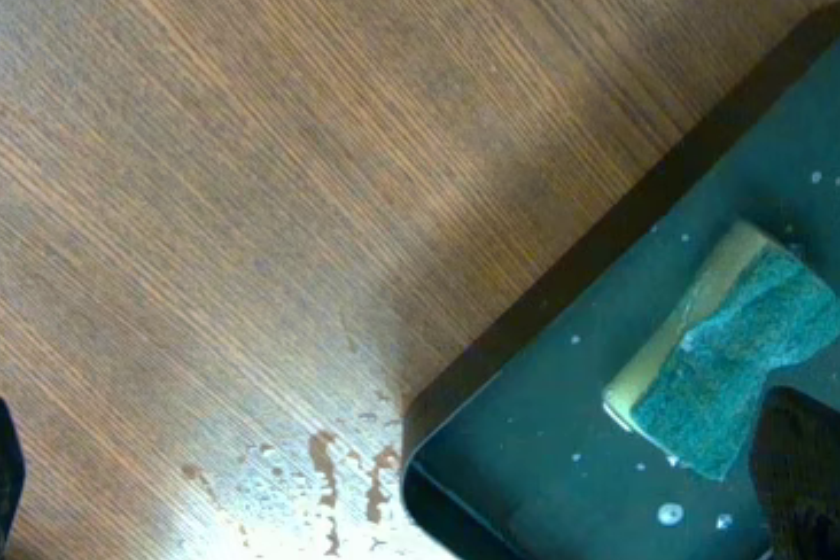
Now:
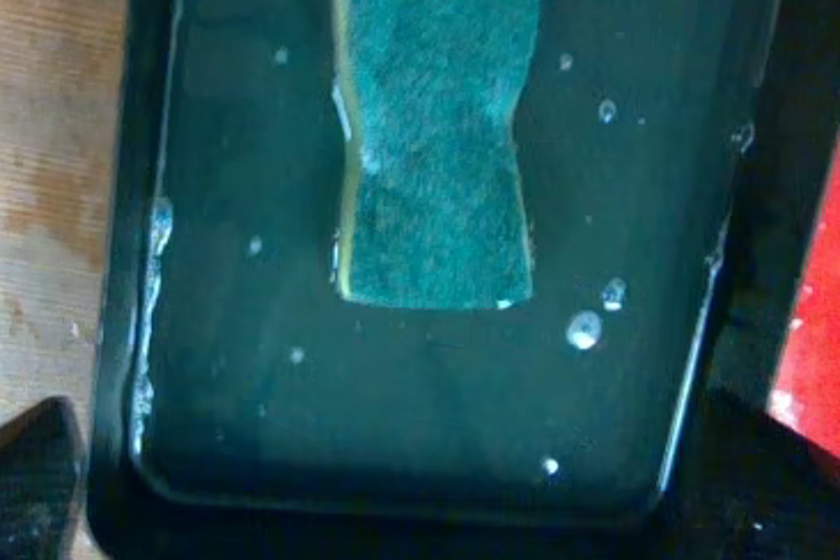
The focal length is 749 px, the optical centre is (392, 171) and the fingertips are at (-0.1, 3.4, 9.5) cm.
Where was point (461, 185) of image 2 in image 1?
[739, 395]
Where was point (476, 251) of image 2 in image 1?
[717, 437]
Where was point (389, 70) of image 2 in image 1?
[752, 305]
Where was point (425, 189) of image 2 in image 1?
[720, 385]
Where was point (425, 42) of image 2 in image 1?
[784, 306]
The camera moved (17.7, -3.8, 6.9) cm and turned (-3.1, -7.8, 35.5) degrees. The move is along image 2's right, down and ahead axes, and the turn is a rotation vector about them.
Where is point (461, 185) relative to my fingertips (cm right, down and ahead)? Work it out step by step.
Match in image 1: (739, 395)
Lens distortion: small
With the camera's turn undone = (739, 395) rotated by (3.1, 7.8, -35.5) degrees = (924, 78)
Parallax in x = 924 − 461 = 463 px
Pixels from centre = 924 − 392 = 532 px
Depth = (focal length × move right − pixels from centre × move ahead) / parallax = (749 × 17.7 − 532 × 6.9) / 463 = (13257.3 − 3670.8) / 463 = 9586.5 / 463 = 20.7 cm
Right of the camera = (x − centre x) × depth / focal length = (461 − 392) × 20.7 / 749 = 1.9 cm
Down from the camera = (y − centre y) × depth / focal length = (185 − 171) × 20.7 / 749 = 0.4 cm
From the fingertips = (right, down, depth) − fingertips = (1.9, 0.4, 20.7) − (-0.1, 3.4, 9.5) = (2.0, -3.0, 11.2) cm
Would closing now pinch that exact spot? no
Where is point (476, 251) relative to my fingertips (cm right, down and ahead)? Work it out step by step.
Match in image 1: (717, 437)
Lens distortion: small
With the camera's turn undone = (717, 437) rotated by (3.1, 7.8, -35.5) degrees = (929, 129)
Parallax in x = 929 − 476 = 453 px
Pixels from centre = 929 − 392 = 537 px
Depth = (focal length × move right − pixels from centre × move ahead) / parallax = (749 × 17.7 − 537 × 6.9) / 453 = (13257.3 − 3705.3) / 453 = 9552 / 453 = 21.1 cm
Right of the camera = (x − centre x) × depth / focal length = (476 − 392) × 21.1 / 749 = 2.4 cm
Down from the camera = (y − centre y) × depth / focal length = (251 − 171) × 21.1 / 749 = 2.3 cm
From the fingertips = (right, down, depth) − fingertips = (2.4, 2.3, 21.1) − (-0.1, 3.4, 9.5) = (2.5, -1.1, 11.6) cm
Would closing now pinch that exact spot? no
